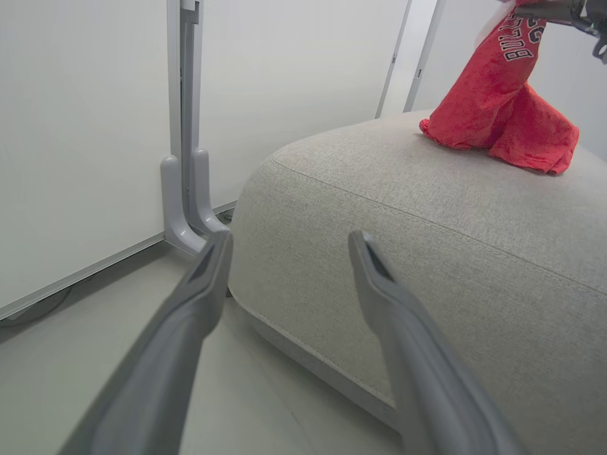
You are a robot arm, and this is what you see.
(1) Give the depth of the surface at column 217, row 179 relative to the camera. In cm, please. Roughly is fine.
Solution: 75cm
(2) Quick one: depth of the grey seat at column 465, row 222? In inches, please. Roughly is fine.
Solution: 12in
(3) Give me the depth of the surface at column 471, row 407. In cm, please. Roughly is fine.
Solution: 5cm
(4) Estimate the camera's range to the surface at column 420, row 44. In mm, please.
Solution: 1271mm
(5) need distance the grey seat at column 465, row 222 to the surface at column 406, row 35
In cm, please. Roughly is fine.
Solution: 131cm
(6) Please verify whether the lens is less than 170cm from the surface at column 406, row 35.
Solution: yes
